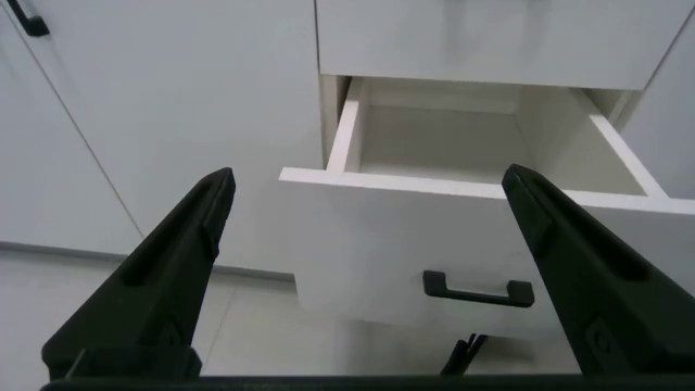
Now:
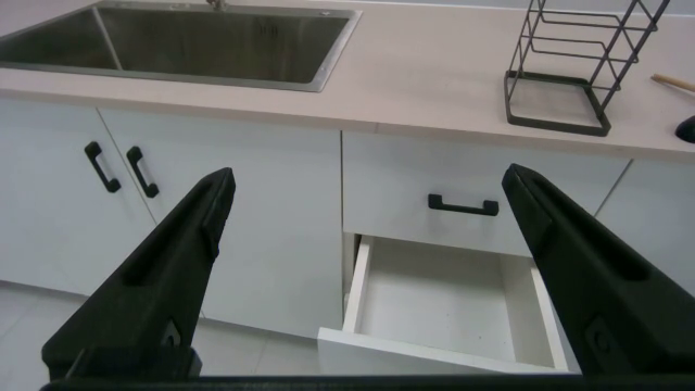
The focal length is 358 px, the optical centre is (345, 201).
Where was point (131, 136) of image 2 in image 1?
out of view
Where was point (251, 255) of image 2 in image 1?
[198, 141]
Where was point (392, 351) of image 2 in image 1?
[406, 194]
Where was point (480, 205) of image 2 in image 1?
out of view
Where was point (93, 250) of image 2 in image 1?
out of view
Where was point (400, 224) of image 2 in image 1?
[403, 49]
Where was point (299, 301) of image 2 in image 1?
[271, 215]
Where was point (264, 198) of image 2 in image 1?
[202, 22]
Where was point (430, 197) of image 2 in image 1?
out of view
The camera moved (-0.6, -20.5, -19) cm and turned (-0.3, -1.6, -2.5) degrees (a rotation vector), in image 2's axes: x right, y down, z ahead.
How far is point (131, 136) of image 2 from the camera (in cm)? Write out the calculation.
Match in image 1: out of view, so can't triangulate
Depth ≈ 55.5 cm
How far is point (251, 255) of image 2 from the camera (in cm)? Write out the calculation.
Match in image 1: (198, 141)
Lens distortion: small
With the camera's turn undone = (198, 141) rotated by (0.3, 1.6, 2.5) degrees = (212, 134)
Shift in y = 134 - 255 = -121 px
Pixels from centre = 134 - 201 = -67 px
Depth = (focal length × move down - pixels from centre × move ahead) / shift = (358 × (-20.5) - (-67) × (-19)) / (-121) = (-7339 - 1273) / (-121) = -8612 / (-121) = 71.2 cm
